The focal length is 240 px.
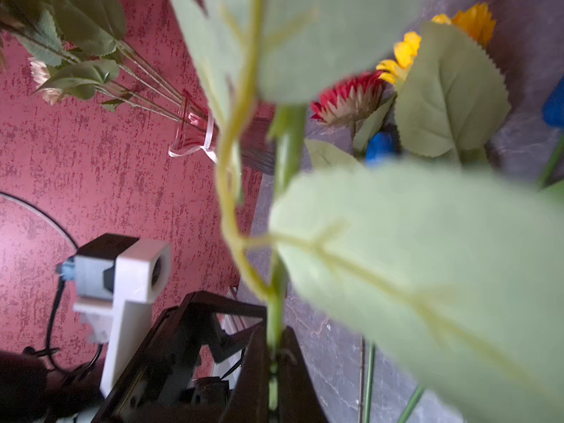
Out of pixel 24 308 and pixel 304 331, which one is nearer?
pixel 304 331

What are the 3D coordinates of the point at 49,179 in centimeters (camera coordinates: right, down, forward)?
(-47.2, -5.9, 45.6)

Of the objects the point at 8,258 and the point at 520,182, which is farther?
the point at 8,258

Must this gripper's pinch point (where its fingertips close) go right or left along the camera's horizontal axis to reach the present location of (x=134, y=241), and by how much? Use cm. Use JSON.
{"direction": "left", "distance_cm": 9.5}

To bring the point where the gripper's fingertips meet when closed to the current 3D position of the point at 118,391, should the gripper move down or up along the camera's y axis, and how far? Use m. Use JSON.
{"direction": "down", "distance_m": 0.054}

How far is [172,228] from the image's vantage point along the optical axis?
0.59 m

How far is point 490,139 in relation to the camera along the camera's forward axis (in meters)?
0.20

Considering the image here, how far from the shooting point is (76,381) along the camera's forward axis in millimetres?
167

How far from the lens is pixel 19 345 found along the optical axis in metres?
0.49

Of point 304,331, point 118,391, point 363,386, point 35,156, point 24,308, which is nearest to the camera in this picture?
point 118,391

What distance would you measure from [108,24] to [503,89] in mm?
407

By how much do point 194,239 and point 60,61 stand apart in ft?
1.39

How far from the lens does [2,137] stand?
412 millimetres

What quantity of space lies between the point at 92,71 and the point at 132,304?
0.26 m

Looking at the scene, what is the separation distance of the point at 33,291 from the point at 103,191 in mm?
244

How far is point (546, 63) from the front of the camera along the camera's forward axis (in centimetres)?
17.8

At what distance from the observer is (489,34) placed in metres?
0.19

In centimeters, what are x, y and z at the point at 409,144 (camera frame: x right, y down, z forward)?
(10.6, -5.3, 20.4)

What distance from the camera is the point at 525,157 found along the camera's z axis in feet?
0.60

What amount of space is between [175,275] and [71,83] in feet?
1.52

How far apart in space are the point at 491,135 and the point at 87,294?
298 millimetres

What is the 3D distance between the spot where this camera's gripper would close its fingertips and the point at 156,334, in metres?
0.13

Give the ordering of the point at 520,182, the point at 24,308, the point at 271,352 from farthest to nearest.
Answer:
the point at 24,308
the point at 520,182
the point at 271,352

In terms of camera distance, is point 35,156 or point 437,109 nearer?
point 437,109

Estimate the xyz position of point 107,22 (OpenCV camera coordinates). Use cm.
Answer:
(-21.3, -21.6, 27.5)

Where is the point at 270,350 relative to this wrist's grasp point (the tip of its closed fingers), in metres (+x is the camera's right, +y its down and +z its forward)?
(0.000, -0.005, -0.016)

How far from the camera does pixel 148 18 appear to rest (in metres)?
0.47
